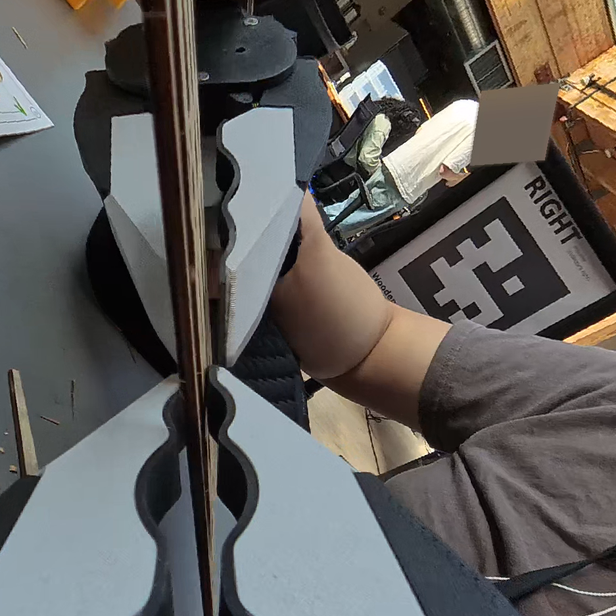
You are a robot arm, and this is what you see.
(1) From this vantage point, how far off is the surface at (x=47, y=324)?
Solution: About 19.6 cm from the camera.
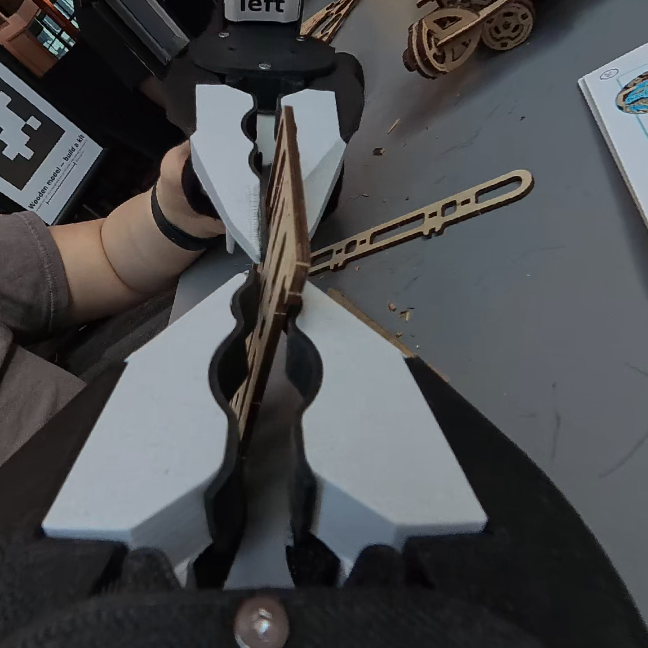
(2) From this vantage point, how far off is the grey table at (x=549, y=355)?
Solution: About 16.3 cm from the camera.
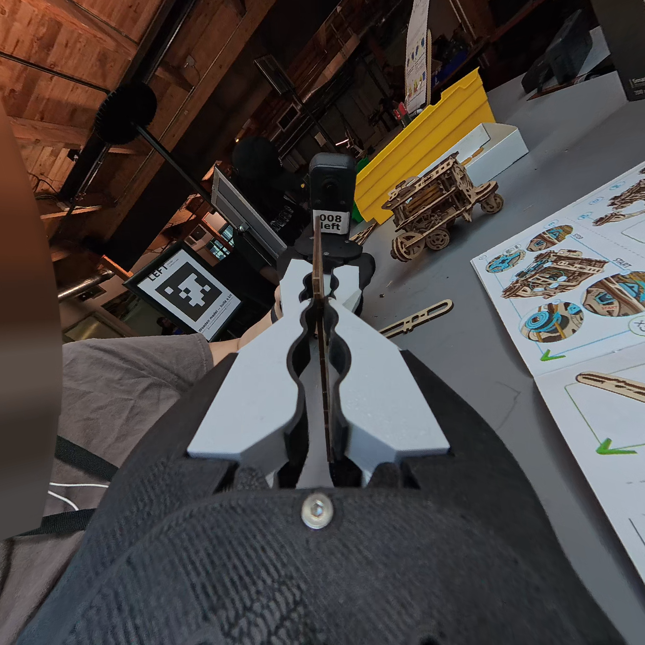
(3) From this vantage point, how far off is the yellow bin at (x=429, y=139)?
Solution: About 51.2 cm from the camera.
